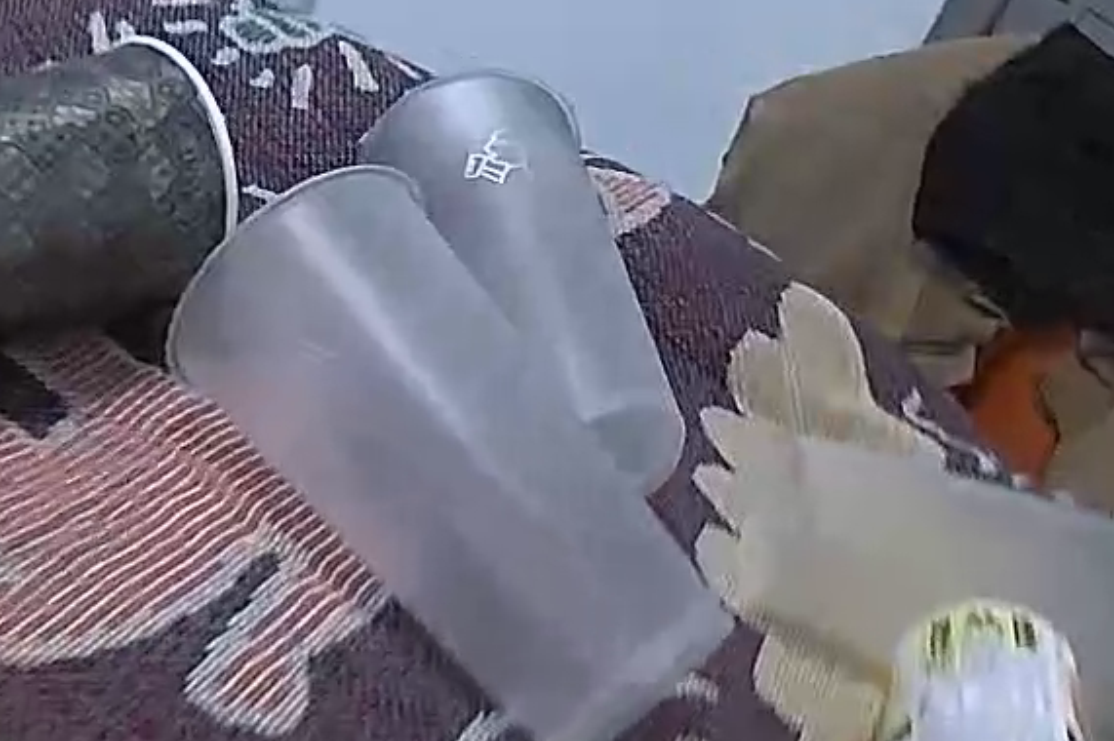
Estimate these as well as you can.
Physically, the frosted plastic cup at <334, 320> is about 16 cm in length.
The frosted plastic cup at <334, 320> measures 7 cm across.
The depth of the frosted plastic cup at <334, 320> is 31 cm.
